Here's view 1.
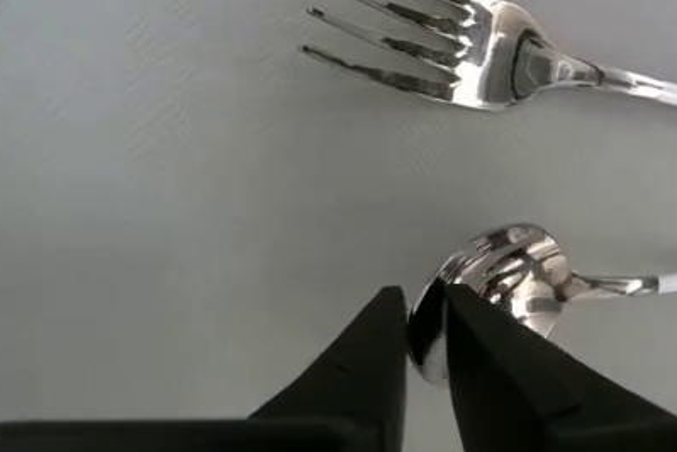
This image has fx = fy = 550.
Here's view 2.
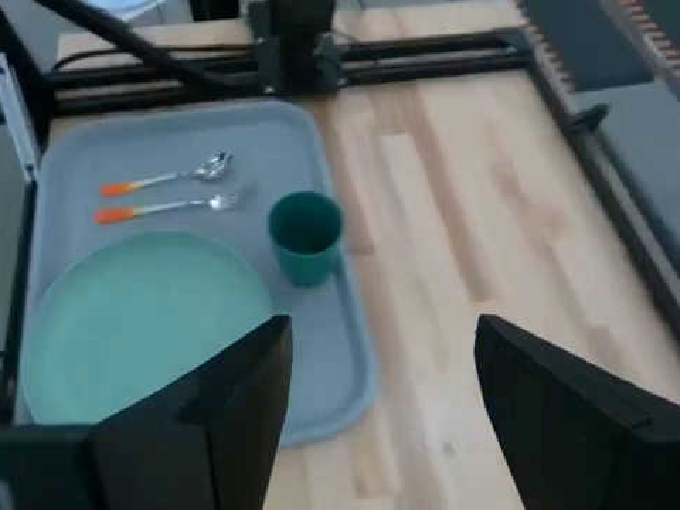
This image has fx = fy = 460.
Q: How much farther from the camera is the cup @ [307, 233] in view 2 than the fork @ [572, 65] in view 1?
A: 39.4 cm
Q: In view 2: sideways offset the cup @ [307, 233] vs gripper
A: left: 5.1 cm
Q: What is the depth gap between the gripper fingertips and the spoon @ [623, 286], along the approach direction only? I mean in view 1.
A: 4.6 cm
